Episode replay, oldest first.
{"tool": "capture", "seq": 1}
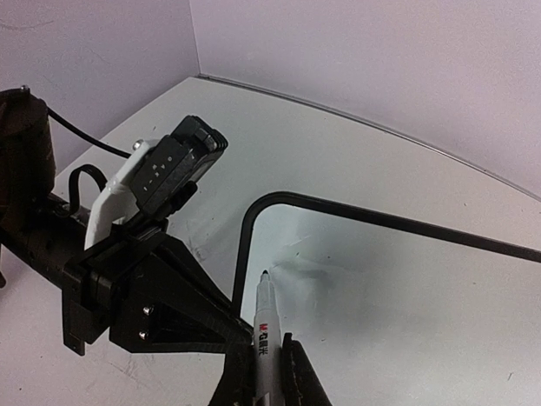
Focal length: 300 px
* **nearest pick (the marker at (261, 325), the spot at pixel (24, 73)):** marker at (261, 325)
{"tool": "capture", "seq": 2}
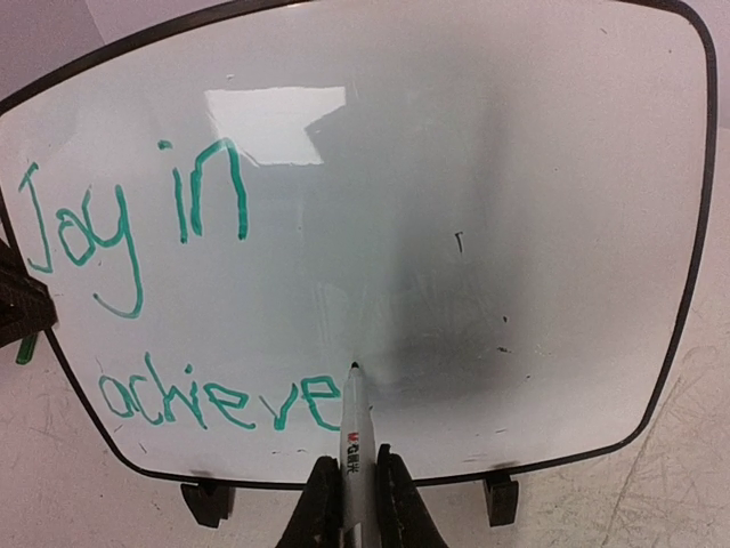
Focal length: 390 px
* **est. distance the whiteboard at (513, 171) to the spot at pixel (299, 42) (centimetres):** 7.8
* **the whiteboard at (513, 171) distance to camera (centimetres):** 11.8
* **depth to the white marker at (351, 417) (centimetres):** 11.4
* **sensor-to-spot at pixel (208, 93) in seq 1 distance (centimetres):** 61.1
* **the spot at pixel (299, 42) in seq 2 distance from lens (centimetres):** 10.2
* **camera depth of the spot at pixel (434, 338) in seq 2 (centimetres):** 14.5
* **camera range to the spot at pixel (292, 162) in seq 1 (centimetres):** 45.3
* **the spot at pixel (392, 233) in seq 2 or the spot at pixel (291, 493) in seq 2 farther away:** spot at pixel (291, 493) in seq 2
